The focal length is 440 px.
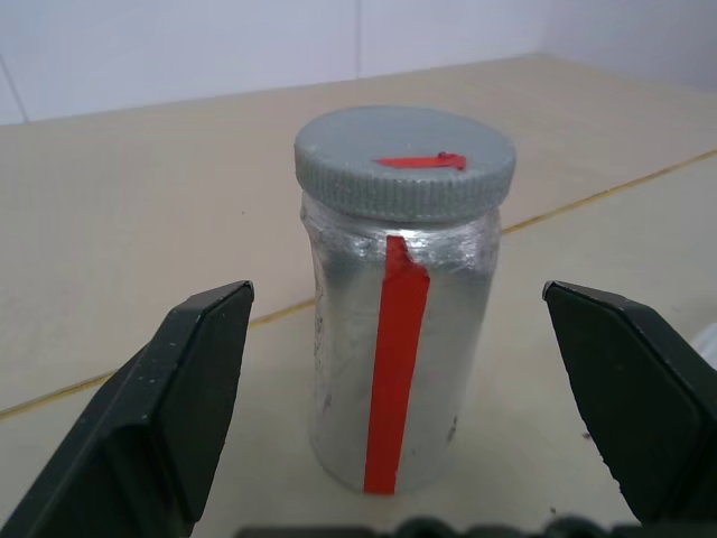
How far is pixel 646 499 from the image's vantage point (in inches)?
2.71

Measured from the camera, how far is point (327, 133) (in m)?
0.088

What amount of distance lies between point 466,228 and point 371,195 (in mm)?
18

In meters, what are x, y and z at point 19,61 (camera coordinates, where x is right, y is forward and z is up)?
(-0.344, 0.428, 0.212)

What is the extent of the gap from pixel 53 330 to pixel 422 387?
0.584 ft

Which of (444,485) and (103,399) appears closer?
(103,399)

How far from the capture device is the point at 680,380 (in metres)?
0.062

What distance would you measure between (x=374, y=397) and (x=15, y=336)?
0.178 m

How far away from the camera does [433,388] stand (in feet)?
0.356

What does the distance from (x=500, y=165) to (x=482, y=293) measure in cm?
3.4

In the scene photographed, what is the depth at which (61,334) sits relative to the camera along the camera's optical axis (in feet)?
0.633

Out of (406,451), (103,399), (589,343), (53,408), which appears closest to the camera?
(103,399)

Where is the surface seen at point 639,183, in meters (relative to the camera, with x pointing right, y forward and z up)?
(0.211, 0.331, 0.068)

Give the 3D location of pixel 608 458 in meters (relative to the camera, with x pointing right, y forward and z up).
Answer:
(0.044, 0.078, -0.034)

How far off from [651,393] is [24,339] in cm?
23.1

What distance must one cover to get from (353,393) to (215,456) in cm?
4.3

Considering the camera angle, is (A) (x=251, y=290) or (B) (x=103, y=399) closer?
(B) (x=103, y=399)

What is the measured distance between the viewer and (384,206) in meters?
0.081

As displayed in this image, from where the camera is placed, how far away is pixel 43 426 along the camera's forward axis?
15.6 cm

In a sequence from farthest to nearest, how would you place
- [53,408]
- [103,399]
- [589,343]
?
[53,408] > [589,343] > [103,399]

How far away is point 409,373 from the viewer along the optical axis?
103 millimetres

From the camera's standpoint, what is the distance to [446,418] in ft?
0.397

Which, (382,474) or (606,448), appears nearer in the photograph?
(606,448)
